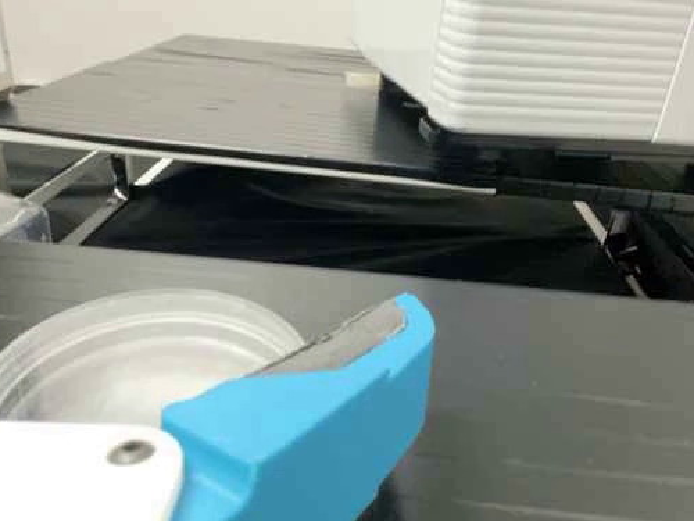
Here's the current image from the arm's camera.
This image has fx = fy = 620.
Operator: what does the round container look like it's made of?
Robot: Clear plastic
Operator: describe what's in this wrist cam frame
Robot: A blue gripper finger with a grey pad is in front of a round, clear container on a dark grooved surface, with a second dark surface behind it holding a white ribbed object.
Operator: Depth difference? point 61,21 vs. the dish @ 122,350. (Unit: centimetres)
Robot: approximately 98.1 cm
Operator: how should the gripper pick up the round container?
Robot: Gently, by the rim
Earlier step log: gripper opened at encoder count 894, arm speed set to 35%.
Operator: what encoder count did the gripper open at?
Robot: The gripper opened at encoder count 894.
